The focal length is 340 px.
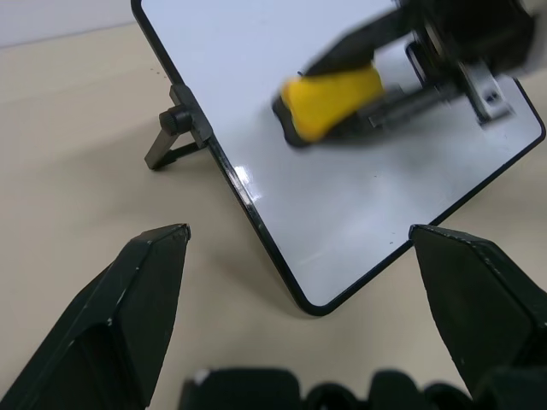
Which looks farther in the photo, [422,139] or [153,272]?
[422,139]

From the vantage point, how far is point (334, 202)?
193 mm

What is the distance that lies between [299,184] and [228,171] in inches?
1.57

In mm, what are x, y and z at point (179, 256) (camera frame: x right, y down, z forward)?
(-27, 14, 96)

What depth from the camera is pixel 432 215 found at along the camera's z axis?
218 mm

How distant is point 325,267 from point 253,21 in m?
0.15

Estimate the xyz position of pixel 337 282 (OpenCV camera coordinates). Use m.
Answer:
(0.034, 0.040, 0.182)

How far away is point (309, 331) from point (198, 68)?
0.15 m

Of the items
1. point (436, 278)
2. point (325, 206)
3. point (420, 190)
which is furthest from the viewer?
point (420, 190)

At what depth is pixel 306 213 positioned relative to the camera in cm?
18.5

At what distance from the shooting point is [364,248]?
0.19m

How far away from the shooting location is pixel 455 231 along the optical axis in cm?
9.2

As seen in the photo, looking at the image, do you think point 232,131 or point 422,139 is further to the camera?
point 422,139

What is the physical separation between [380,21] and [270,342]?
0.567 ft

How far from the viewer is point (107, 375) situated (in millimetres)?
62

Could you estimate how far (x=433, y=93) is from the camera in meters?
0.17

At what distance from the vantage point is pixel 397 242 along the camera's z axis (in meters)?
0.20

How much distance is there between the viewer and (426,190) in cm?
22.1

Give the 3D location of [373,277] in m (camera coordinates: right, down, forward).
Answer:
(0.057, 0.040, 0.195)

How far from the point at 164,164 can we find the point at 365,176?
0.16m

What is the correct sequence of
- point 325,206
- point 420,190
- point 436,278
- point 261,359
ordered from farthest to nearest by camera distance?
point 420,190, point 325,206, point 261,359, point 436,278

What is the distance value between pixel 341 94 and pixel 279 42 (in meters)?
0.06

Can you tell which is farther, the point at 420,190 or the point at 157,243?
the point at 420,190
